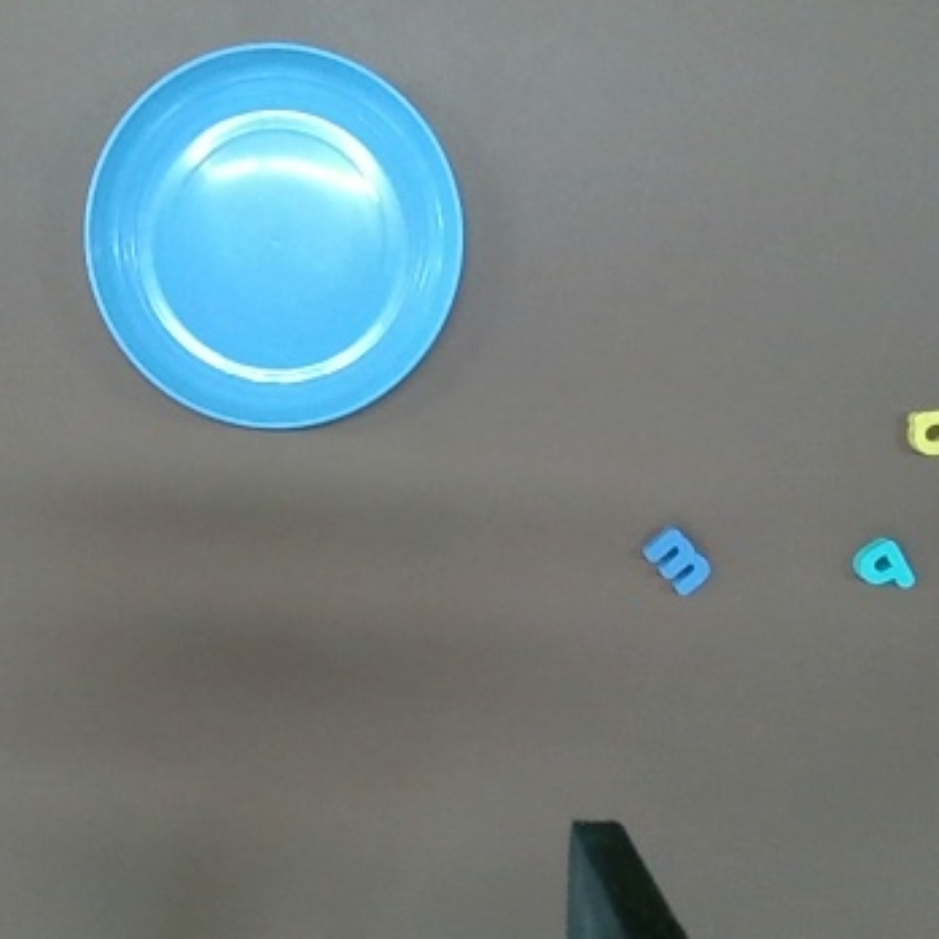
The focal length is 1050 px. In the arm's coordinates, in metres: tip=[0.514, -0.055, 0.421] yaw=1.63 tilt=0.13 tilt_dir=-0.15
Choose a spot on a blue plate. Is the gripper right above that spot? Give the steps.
Blue plate: pixel (273, 221)
Where the gripper would land: (331, 404)
Error right in the picture ≈ -0.030 m
Error up in the picture ≈ 0.097 m
Picture right, in the arm's axes = (cos(yaw), sin(yaw)) = (cos(1.63), sin(1.63)) = (-0.059, 0.998)
Picture up, in the arm's axes = (-sin(yaw), cos(yaw)) = (-0.998, -0.059)
Move = error right × picture right + error up × picture up = -0.030 × (-0.059, 0.998) + 0.097 × (-0.998, -0.059) = (-0.095, -0.036) m
New position = tip + move = (0.514, -0.055) + (-0.095, -0.036) = (0.419, -0.091) m
Length of the move = √((-0.095)² + (-0.036)²) = 0.102 m
Lined up (within 0.02 m)? 0.102 ≥ 0.02, so no
